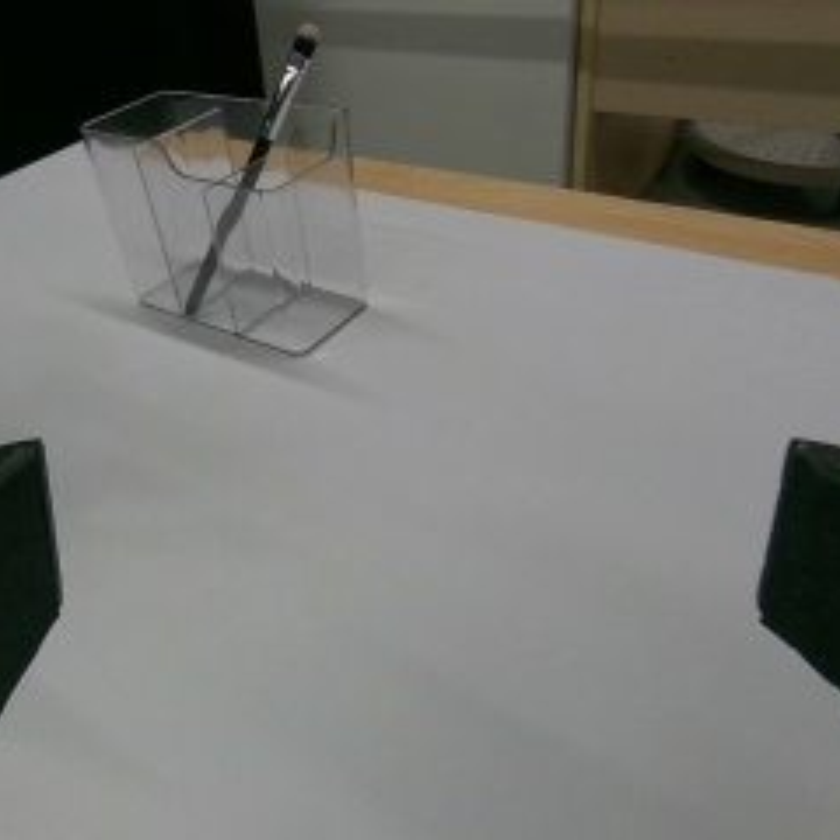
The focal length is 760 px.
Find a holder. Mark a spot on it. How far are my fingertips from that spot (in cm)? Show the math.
Where the fingertips would meet: pixel (398, 463), depth ≈ 11.2 cm
Holder: pixel (264, 278), depth ≈ 35.0 cm
Forward = object depth − fingertip depth = 35.0 − 11.2 = 23.8 cm
Right of the fingertips ≈ -4.3 cm
Down from the fingertips ≈ -7.1 cm
Straight-line distance = √(forward² + right² + down²) = √(23.8² + (-4.3)² + (-7.1)²) = 25.2 cm
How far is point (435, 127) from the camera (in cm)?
161.7
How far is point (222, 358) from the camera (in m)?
0.379
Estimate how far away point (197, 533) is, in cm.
28.7
